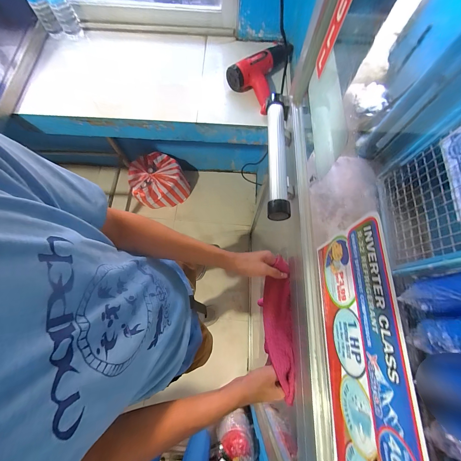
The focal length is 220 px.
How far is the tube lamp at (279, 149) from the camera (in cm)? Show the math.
Edges: (279, 94), (278, 220)
Actual size ≈ 27.0 cm
Size in pixels = √((279 - 278)² + (220 - 94)²) = 126 px
Depth = focal length × actual size / size in pixels = 220 × 27.0 / 126 = 47.1 cm
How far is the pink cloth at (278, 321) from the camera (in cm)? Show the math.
Edges: (278, 256), (287, 404)
Actual size ≈ 29.9 cm
Size in pixels = √((287 - 278)² + (404 - 256)²) = 148 px
Depth = focal length × actual size / size in pixels = 220 × 29.9 / 148 = 44.4 cm
